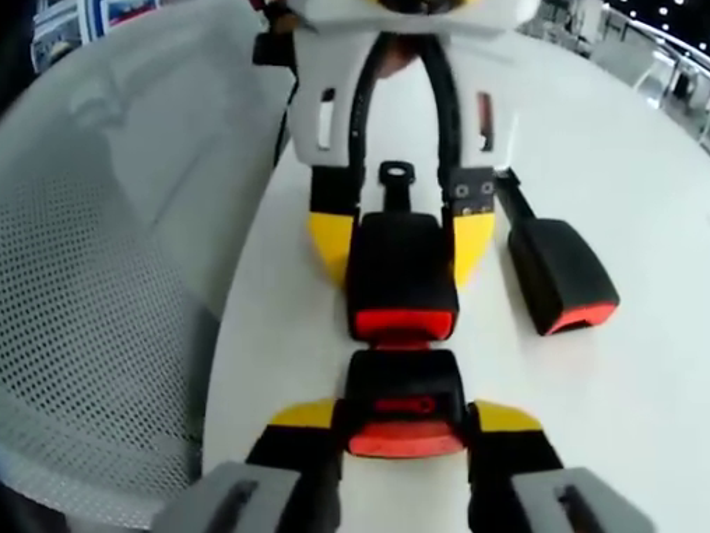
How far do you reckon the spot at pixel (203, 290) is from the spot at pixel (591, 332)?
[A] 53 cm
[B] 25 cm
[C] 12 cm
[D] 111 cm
B
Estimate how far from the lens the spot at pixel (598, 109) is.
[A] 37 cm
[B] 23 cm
A
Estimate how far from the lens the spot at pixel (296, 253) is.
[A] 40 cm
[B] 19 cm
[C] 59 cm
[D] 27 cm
B
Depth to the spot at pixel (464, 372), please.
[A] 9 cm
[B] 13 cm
B
